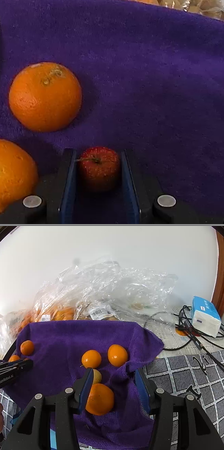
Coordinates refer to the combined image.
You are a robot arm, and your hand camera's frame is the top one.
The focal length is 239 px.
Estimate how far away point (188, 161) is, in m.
0.136
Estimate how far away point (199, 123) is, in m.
0.154
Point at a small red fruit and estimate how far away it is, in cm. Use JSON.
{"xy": [99, 168], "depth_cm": 11.0}
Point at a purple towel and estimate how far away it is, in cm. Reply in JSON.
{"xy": [180, 75], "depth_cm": 17.6}
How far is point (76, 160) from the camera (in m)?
0.111
